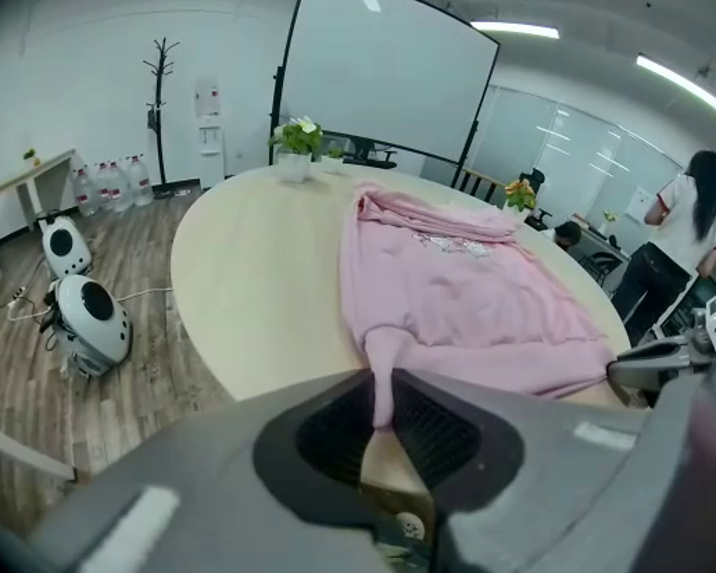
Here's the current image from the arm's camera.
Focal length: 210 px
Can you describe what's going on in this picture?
A robotic gripper is handling a pink garment laid on a pale table in an office-like room, with potted plants, a big white board or screen and a person in the background.
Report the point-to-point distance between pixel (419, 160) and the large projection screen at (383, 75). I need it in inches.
About 149.4 in.
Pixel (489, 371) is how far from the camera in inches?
About 5.4 in.
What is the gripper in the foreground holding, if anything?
Part of a pink garment
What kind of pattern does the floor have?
Wood-grain planks
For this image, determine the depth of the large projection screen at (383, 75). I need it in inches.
About 31.3 in.
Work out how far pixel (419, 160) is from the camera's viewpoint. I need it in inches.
About 157.0 in.
